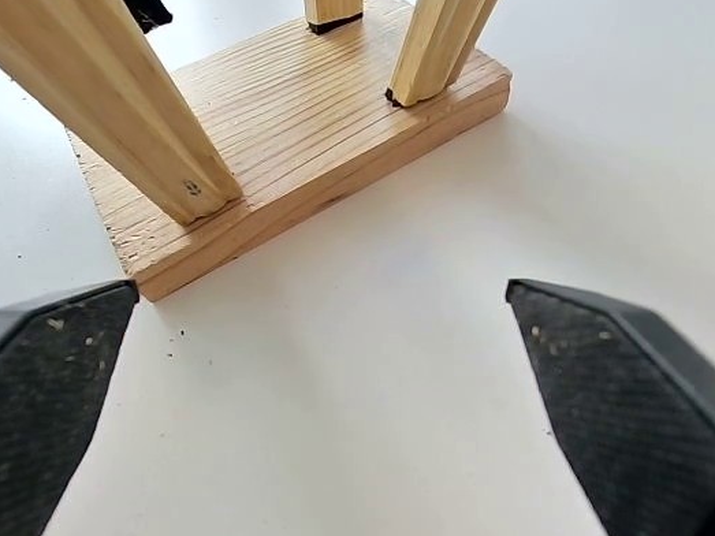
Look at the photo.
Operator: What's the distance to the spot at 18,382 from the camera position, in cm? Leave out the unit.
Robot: 6.0
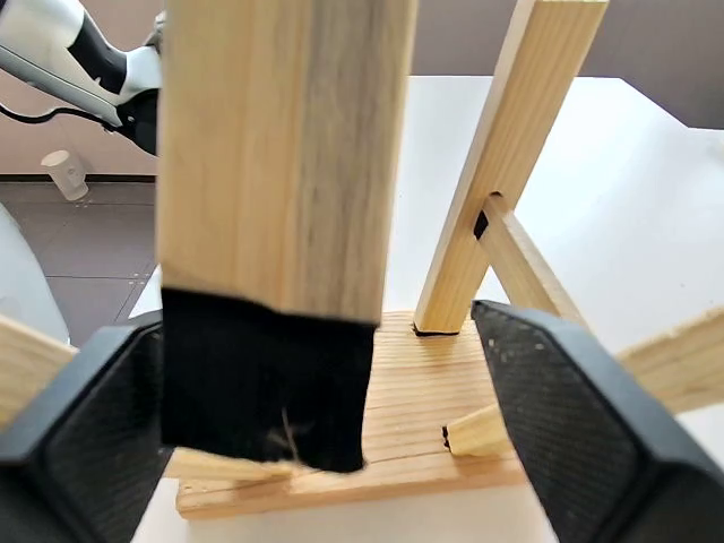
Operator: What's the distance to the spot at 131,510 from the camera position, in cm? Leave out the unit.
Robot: 6.5
